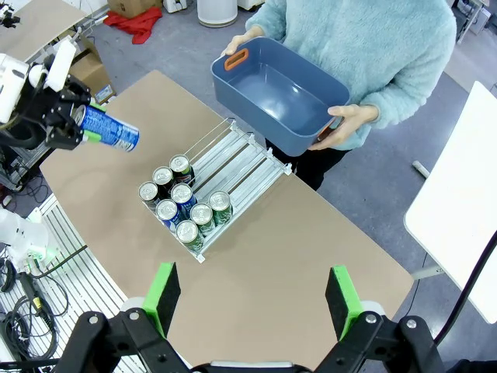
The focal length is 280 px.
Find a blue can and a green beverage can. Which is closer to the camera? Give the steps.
Blue can: at (101, 127), depth ~ 43.6 cm
Green beverage can: at (220, 202), depth ~ 64.5 cm
Compare the depths: 43.6 < 64.5
Closer to the camera: blue can
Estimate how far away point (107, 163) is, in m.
0.834
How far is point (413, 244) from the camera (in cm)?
168.0
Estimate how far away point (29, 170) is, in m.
1.687
